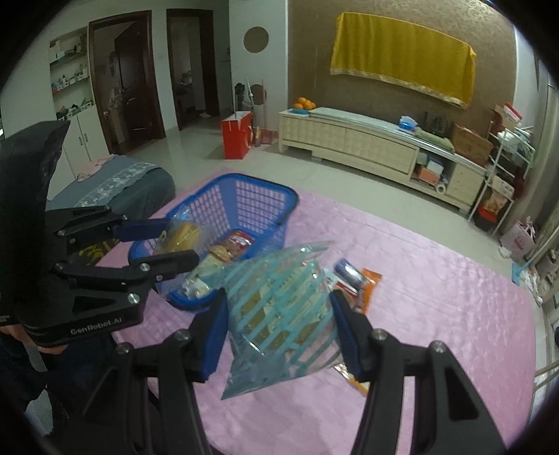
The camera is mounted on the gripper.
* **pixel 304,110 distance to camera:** 1.50 meters.
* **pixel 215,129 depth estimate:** 2.48 meters.
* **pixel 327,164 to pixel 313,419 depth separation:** 1.44 meters.
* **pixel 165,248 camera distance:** 0.16 meters.
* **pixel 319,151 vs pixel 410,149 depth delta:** 0.41 meters.
